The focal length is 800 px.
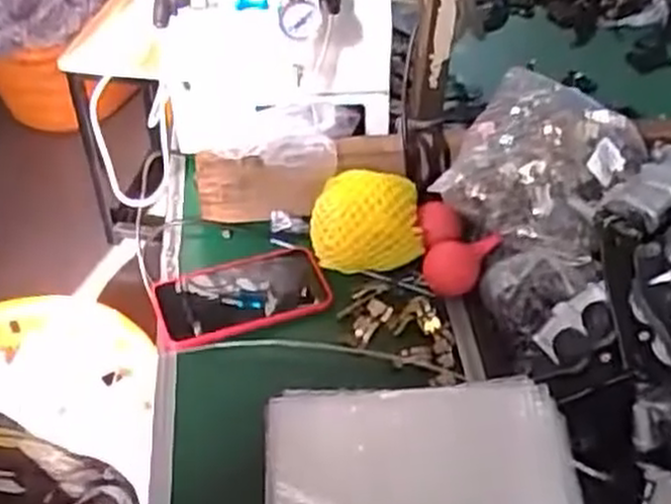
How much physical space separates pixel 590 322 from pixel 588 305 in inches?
0.62

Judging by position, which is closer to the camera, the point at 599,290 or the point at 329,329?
the point at 599,290

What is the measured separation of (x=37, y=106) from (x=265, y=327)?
157.0 centimetres

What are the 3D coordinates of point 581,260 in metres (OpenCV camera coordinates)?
(0.215, 0.006, 0.725)

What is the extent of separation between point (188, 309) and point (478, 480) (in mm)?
543

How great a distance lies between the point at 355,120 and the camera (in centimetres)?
83.6

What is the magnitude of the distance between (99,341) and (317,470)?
2.715 ft

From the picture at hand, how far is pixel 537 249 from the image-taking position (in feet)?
2.397

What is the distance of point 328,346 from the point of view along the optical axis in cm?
72.1

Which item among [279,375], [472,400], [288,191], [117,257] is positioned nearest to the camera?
[472,400]

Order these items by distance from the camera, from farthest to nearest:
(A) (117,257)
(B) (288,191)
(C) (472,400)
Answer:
(A) (117,257), (B) (288,191), (C) (472,400)

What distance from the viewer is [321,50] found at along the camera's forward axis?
790 millimetres

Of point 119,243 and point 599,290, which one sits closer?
point 599,290

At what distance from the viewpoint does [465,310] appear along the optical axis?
74.7cm

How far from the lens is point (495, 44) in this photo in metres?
1.079

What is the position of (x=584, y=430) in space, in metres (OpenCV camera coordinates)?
(0.193, 0.138, 0.654)

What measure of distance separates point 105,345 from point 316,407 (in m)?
0.791

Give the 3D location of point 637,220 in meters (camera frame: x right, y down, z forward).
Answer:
(0.250, -0.028, 0.689)

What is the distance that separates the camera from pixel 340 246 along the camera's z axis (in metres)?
0.743

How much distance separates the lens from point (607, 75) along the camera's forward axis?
3.463 feet

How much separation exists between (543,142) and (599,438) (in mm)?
258

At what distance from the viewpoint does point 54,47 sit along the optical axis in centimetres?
186.0

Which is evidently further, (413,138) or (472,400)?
(413,138)
